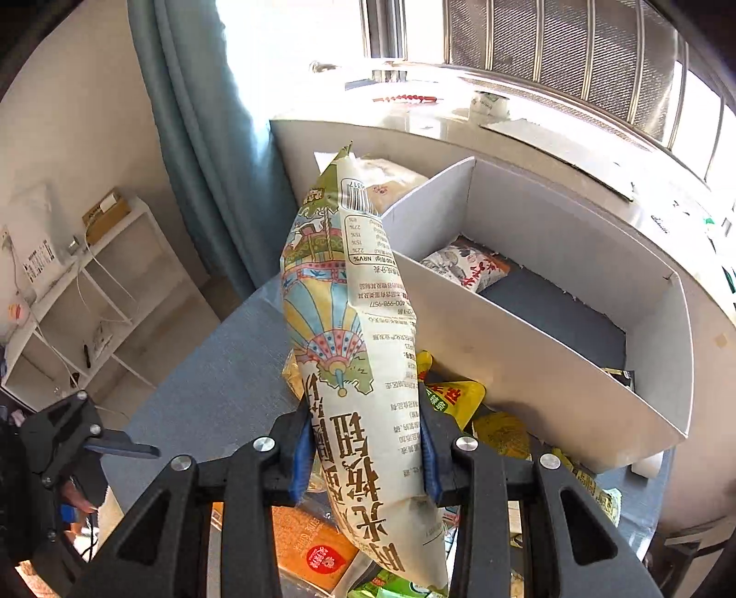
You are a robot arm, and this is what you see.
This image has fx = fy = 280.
Where along the depth axis is the tall cream snack bag near (340,322), counting from the camera? I need it in centimeters.

9.1 cm

Where along the depth axis is pixel (404,383), counting from the camera? I need it in centimeters.

9.1 cm

Where along the depth axis is the box near (506,340), counting from the camera? I need it in centimeters.

16.8 cm

Where along the depth axis is pixel (566,370), counting from the camera? I need it in centimeters.

14.5 cm

Where along the depth axis is pixel (482,507), counting from the camera? I need it in centimeters.

5.0 cm

Where along the depth axis is pixel (324,376), counting from the camera? I need it in centimeters.

9.0 cm

